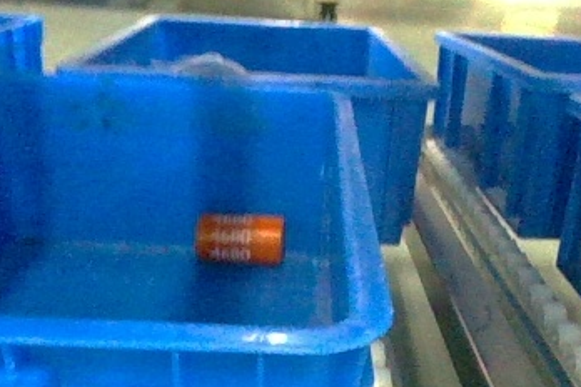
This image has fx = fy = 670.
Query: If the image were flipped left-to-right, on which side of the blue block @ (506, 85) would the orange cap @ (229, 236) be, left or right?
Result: Right.
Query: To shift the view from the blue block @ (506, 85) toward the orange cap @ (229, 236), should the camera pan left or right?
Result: Left.
